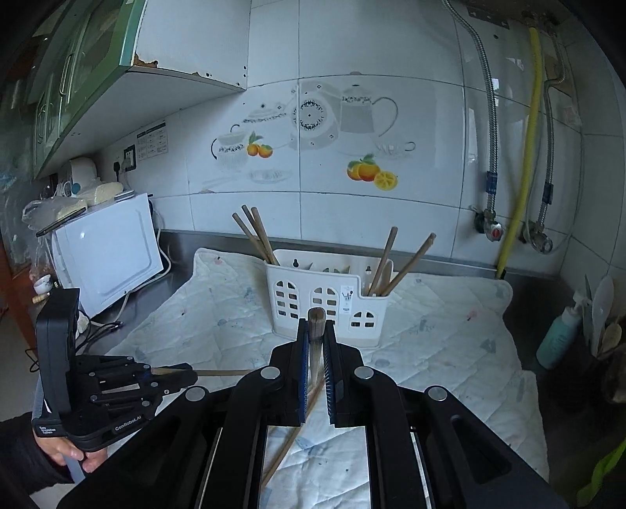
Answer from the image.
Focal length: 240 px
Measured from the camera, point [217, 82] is 0.332 metres away.
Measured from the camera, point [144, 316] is 0.466 metres away.
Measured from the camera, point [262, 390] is 0.070 metres away.
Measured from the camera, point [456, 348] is 0.362 metres away.
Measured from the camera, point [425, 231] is 0.445 metres away.
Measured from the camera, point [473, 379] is 0.293 metres away.
